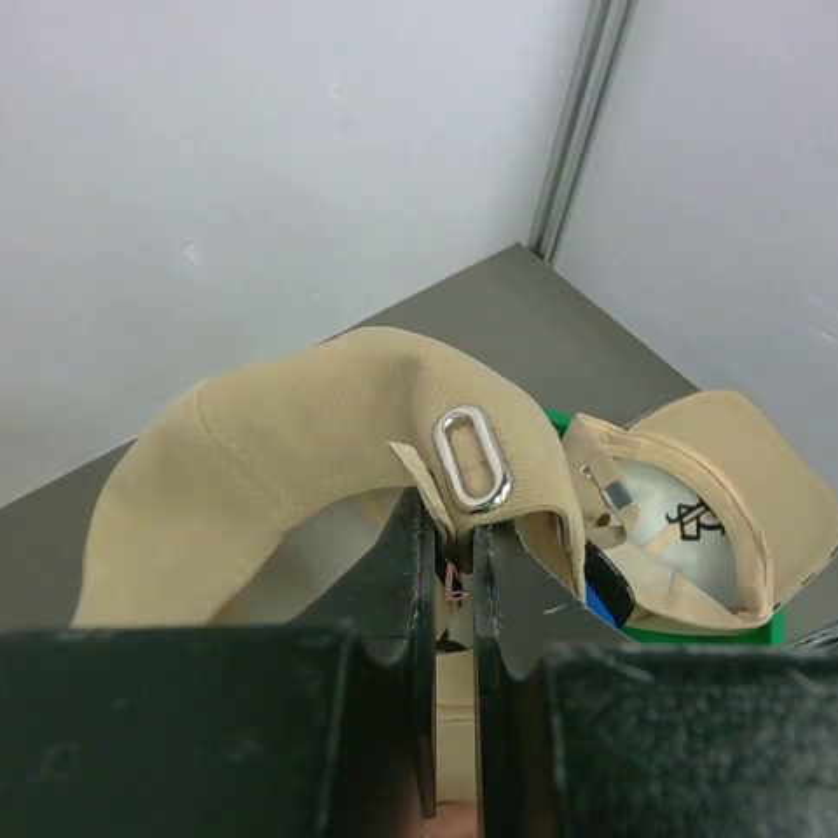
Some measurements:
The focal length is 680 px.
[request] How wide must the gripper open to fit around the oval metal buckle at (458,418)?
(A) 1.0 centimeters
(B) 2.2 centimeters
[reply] A
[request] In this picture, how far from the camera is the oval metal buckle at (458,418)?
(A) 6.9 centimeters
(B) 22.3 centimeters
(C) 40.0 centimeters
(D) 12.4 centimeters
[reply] D
